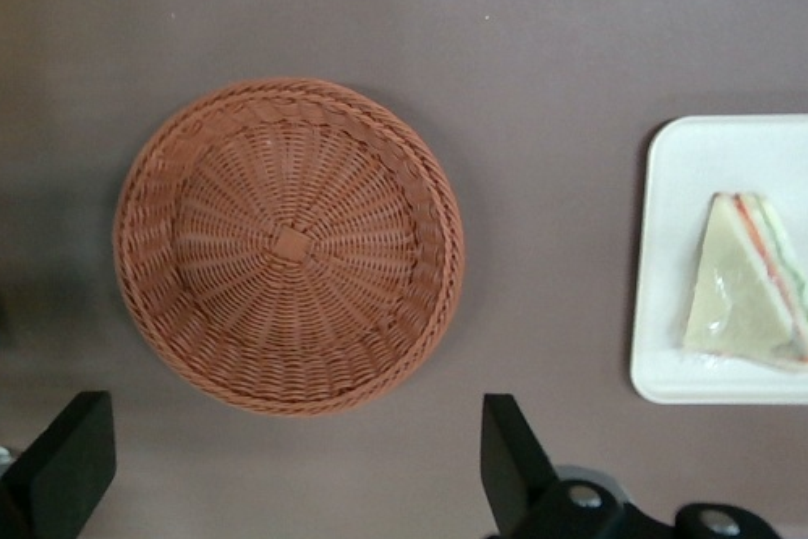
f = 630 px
<question>How far is the tray at [795, 159] away from the sandwich at [753, 306]? Use cm. Just the number.</question>
<answer>13.5</answer>
<question>Does the round reddish-brown wicker basket fit in 52 cm of space side to side? (yes/no)</question>
<answer>yes</answer>
<question>What's the distance to the tray at [795, 159] from the camera position? Use cm. Just the number.</question>
<answer>53.4</answer>
